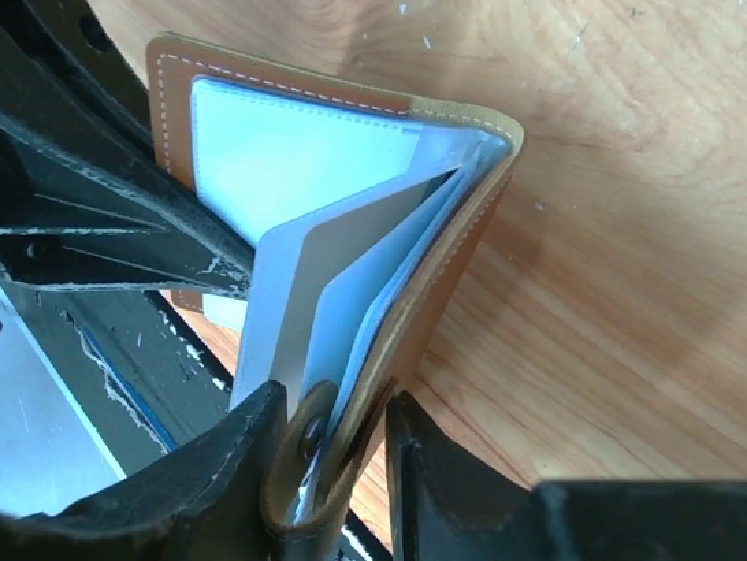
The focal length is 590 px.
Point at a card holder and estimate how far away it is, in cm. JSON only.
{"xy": [309, 153], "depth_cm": 13.6}
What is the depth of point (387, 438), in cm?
11.6
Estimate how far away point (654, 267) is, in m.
0.14
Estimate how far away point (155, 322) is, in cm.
30.8
